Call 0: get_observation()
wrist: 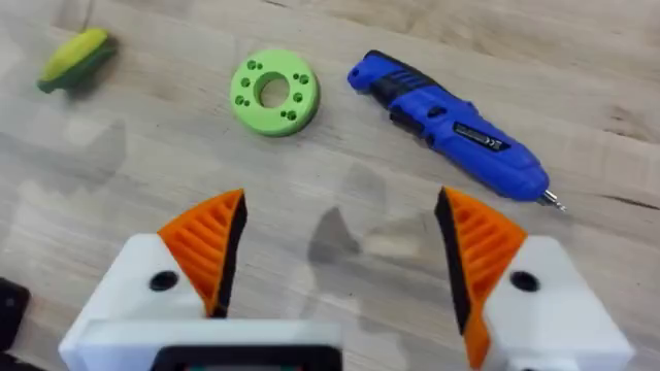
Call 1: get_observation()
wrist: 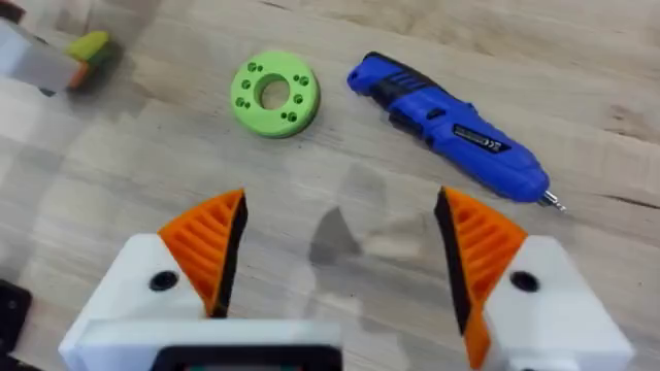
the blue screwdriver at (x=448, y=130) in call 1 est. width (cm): 4.9
